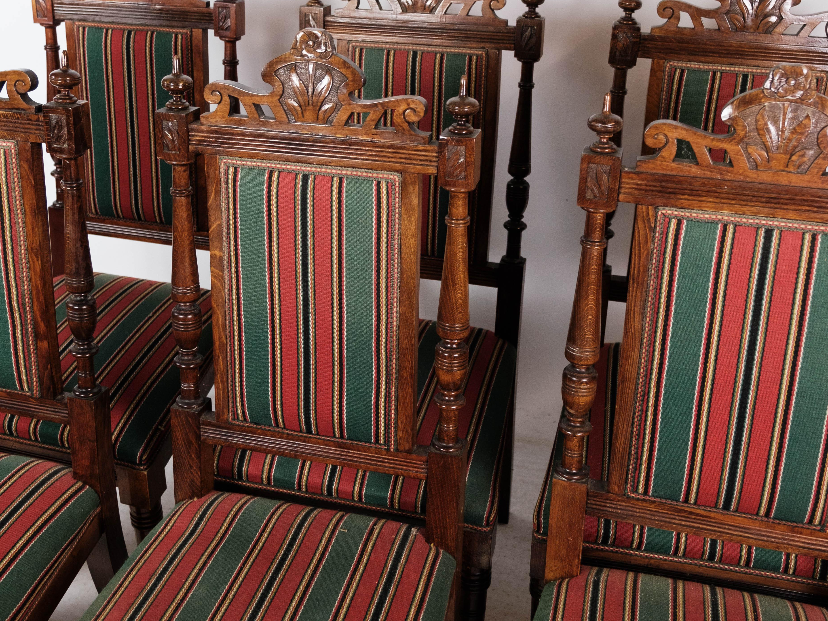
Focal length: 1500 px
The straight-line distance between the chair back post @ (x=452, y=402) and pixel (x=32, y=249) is 0.5 m.
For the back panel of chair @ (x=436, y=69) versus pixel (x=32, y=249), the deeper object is the back panel of chair @ (x=436, y=69).
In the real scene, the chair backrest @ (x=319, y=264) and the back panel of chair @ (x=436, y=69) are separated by 0.6 m, point to point.
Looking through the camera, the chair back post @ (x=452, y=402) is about 1.7 m away.
